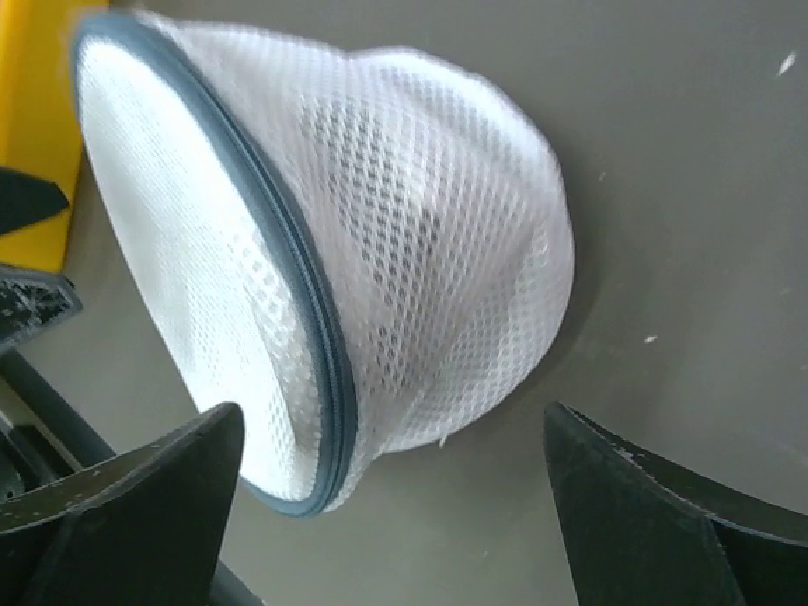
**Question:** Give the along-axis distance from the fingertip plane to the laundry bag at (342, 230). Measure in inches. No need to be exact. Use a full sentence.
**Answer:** Moving straight along its axis, the tool tip reaches the level of the laundry bag at (342, 230) after 1 inch.

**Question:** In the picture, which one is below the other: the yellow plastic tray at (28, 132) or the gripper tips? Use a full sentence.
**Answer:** The gripper tips appear below the yellow plastic tray at (28, 132) in the picture.

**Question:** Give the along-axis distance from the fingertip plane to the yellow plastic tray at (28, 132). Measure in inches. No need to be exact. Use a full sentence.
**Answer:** Moving straight along its axis, the tool tip reaches the level of the yellow plastic tray at (28, 132) after 8 inches.

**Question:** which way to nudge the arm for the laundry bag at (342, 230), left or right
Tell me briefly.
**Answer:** The laundry bag at (342, 230) lies to the gripper's left.

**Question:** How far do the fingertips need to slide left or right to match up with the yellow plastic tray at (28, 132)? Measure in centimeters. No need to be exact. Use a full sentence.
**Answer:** Taken left-right from the claw, the yellow plastic tray at (28, 132) is located 21 centimeters to the left.

